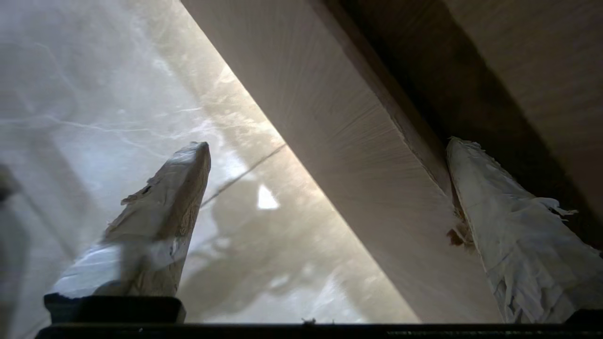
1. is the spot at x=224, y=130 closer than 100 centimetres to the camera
Yes.
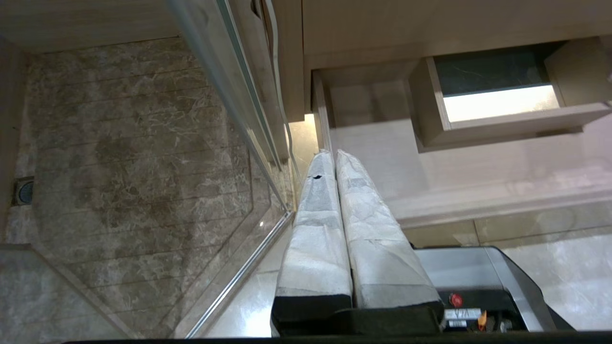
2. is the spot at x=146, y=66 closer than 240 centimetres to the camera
Yes.
